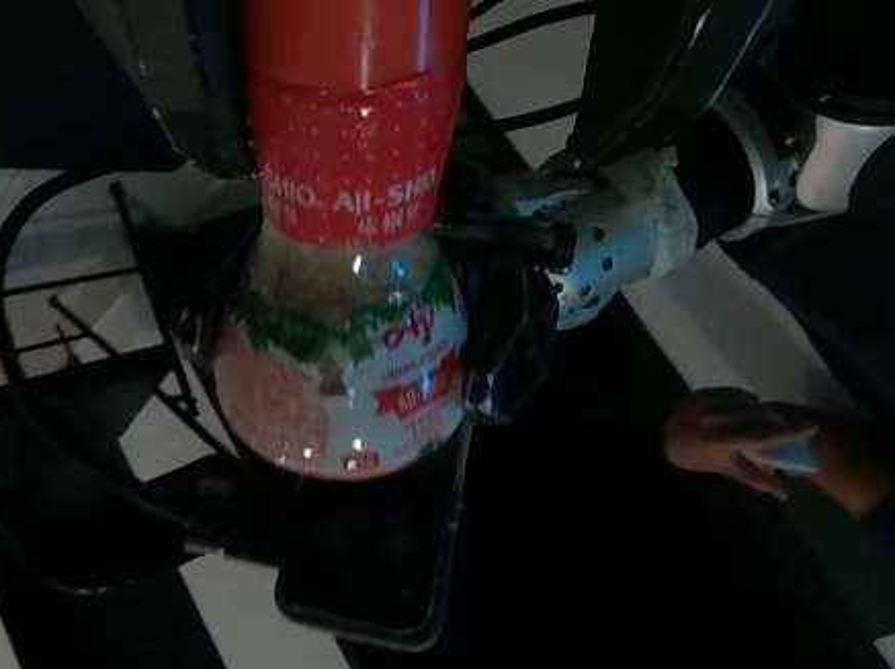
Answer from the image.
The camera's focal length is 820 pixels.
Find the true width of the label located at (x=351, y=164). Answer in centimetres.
The real width of the label located at (x=351, y=164) is roughly 2.3 centimetres.
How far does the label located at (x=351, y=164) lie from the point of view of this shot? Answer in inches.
The label located at (x=351, y=164) appears at a camera distance of 3.7 inches.
